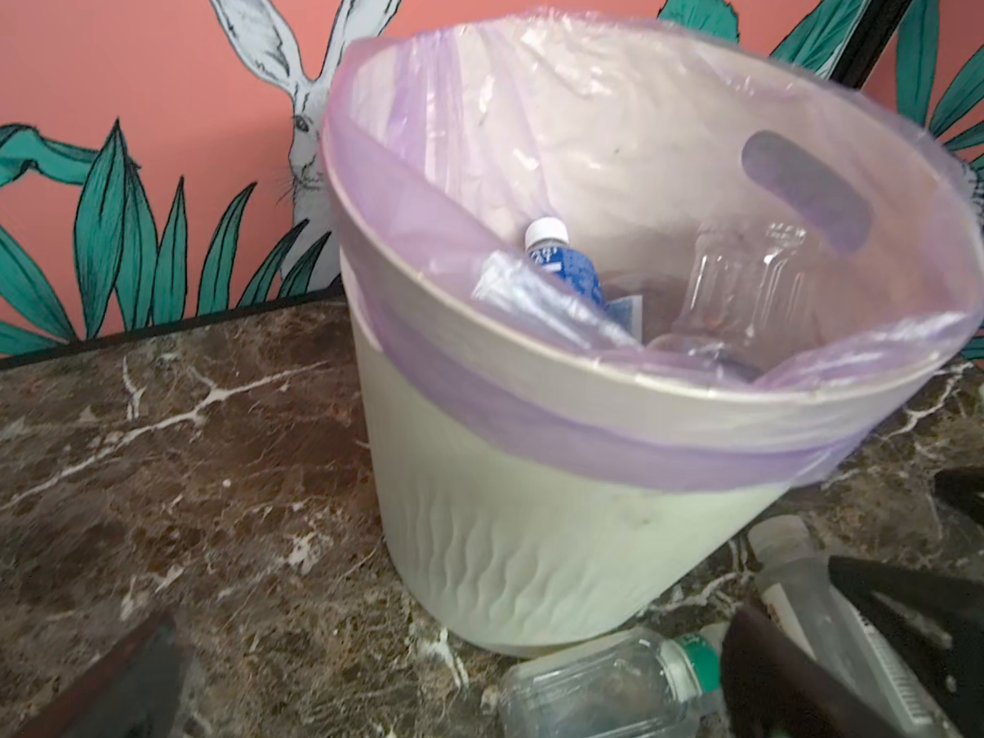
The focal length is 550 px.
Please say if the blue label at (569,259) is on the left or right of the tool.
right
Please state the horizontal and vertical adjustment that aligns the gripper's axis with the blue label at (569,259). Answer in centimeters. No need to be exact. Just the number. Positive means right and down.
[8, 3]
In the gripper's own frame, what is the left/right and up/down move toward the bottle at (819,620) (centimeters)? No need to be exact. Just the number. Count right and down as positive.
[24, 23]
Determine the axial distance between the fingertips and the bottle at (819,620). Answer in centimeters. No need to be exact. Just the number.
17
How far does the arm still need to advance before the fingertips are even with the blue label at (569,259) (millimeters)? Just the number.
265
